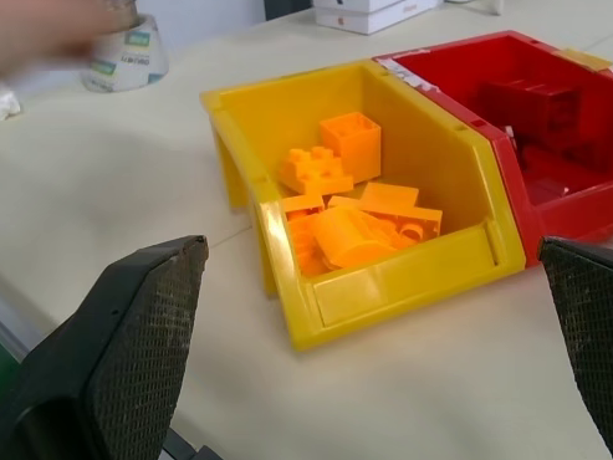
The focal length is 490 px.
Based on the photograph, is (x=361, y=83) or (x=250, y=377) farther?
(x=361, y=83)

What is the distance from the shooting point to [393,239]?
24.7 centimetres

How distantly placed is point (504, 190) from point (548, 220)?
1.15 inches

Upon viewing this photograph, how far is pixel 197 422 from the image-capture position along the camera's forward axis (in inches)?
8.16

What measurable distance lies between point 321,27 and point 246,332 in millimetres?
514

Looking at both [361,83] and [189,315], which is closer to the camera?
[189,315]

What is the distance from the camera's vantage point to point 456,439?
18.9cm

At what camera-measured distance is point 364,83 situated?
1.076ft

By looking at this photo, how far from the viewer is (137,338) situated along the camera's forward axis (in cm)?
7.0

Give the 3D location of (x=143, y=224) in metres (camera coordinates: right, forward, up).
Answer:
(-0.107, 0.330, 0.004)

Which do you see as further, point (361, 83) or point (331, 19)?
point (331, 19)

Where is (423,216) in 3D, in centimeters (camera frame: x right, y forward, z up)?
(6.1, 25.4, 0.7)

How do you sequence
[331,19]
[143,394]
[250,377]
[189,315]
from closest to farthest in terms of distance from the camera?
[143,394] < [189,315] < [250,377] < [331,19]

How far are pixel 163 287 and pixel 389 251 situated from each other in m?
0.157

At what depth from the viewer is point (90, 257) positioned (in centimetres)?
30.8

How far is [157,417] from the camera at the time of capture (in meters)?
0.076

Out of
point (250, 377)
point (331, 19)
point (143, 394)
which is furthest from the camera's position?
point (331, 19)

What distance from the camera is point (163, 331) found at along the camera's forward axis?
79 millimetres

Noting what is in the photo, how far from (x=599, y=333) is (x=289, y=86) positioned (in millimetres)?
272

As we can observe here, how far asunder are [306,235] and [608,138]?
0.198m

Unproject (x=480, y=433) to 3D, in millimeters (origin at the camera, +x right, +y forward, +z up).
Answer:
(68, 190, -79)

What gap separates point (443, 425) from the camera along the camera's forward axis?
0.637 ft

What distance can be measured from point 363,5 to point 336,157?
364mm
